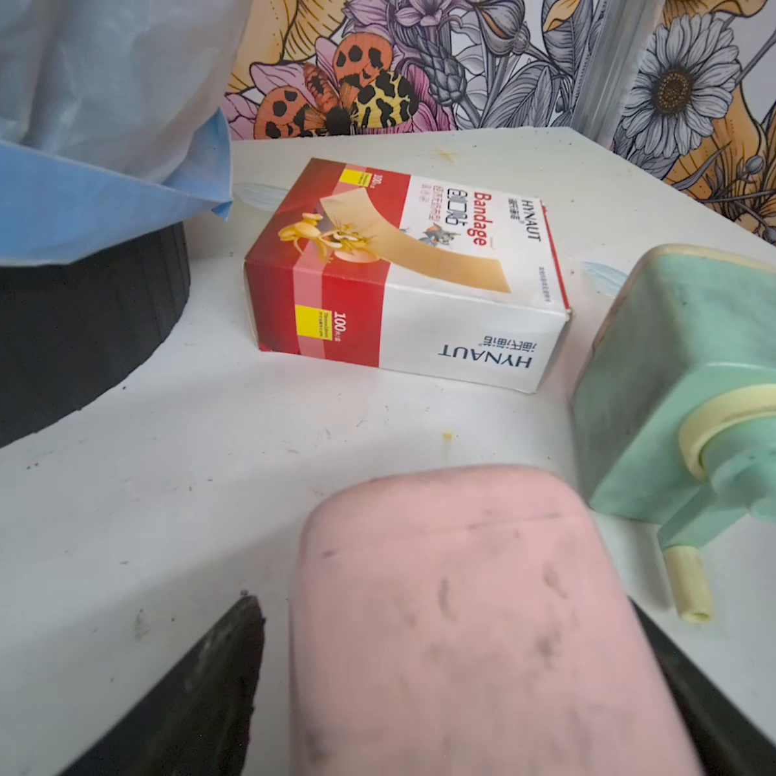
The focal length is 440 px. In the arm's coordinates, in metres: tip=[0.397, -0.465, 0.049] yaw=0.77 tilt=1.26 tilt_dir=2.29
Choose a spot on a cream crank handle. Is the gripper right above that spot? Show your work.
Cream crank handle: at (689, 586)
Spot straight below the gripper: (437, 622)
Offset right in the picture: about 0.085 m
Offset up in the picture: about 0.021 m
Picture right, in the arm's axes = (cos(yaw), sin(yaw)) = (cos(0.77), sin(0.77)) = (0.718, 0.696)
Picture up, in the arm's axes = (-sin(yaw), cos(yaw)) = (-0.696, 0.718)
Move = offset right * picture right + offset up * picture up = 0.085 * (0.718, 0.696) + 0.021 * (-0.696, 0.718) = (0.046, 0.074) m
Goal = tip + move = (0.397, -0.465) + (0.046, 0.074) = (0.443, -0.391) m
Distance to move = sqrt(0.046^2 + 0.074^2) = 0.087 m
Lined up (within 0.02 m)? 0.087 >= 0.02, so no
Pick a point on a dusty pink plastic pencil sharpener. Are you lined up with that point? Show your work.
Dusty pink plastic pencil sharpener: at (469, 686)
Spot straight below the gripper: (437, 622)
Offset right in the picture: about -0.001 m
Offset up in the picture: about -0.018 m
Picture right, in the arm's axes = (cos(yaw), sin(yaw)) = (cos(0.77), sin(0.77)) = (0.718, 0.696)
Picture up, in the arm's axes = (-sin(yaw), cos(yaw)) = (-0.696, 0.718)
Move = offset right * picture right + offset up * picture up = -0.001 * (0.718, 0.696) + (-0.018) * (-0.696, 0.718) = (0.012, -0.014) m
Goal = tip + move = (0.397, -0.465) + (0.012, -0.014) = (0.409, -0.479) m
Distance to move = sqrt(0.012^2 + (-0.014)^2) = 0.018 m
Lined up (within 0.02 m)? 0.018 < 0.02, so yes
